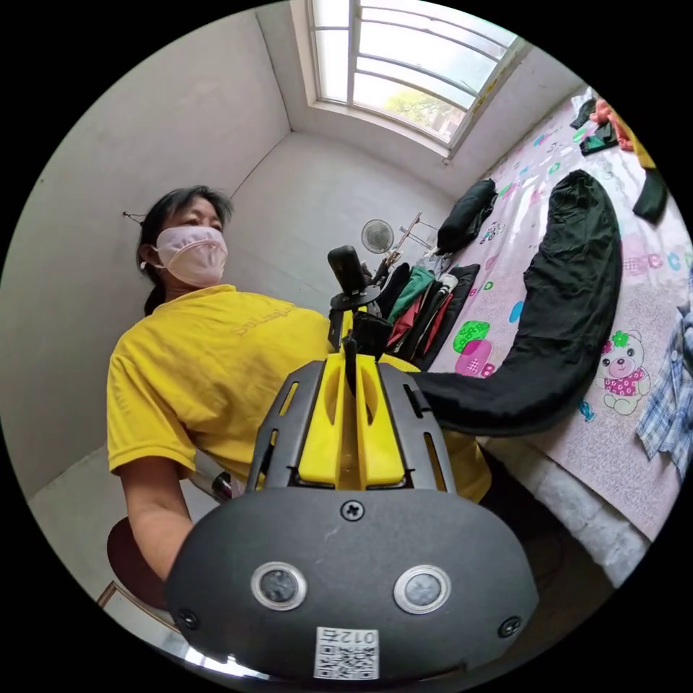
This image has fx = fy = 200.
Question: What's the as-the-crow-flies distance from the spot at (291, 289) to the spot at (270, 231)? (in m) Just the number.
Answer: 0.89

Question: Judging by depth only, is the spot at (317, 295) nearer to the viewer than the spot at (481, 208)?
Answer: No

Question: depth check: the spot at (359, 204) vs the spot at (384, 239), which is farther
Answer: spot at (359, 204)

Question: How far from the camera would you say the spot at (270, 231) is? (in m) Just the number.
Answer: 2.36

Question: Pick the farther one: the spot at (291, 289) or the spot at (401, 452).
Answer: spot at (291, 289)

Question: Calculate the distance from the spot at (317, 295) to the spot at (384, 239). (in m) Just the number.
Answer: 1.23

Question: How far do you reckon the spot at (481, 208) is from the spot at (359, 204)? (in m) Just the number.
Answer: 1.74

